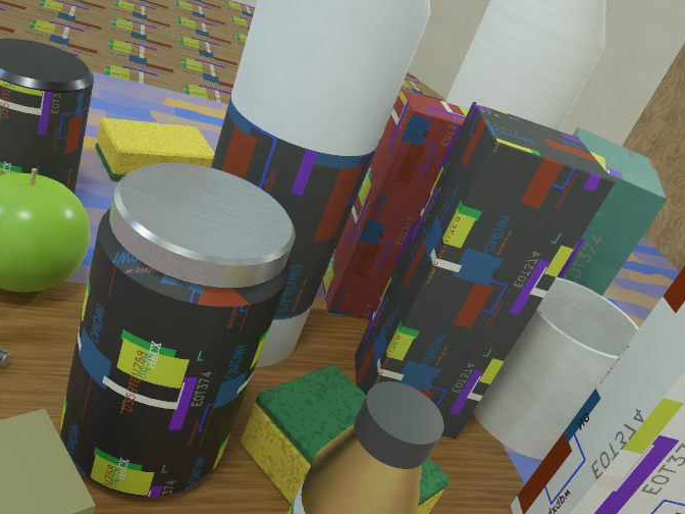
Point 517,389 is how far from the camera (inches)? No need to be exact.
18in
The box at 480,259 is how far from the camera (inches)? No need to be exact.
15in
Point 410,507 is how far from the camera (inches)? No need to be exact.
10in
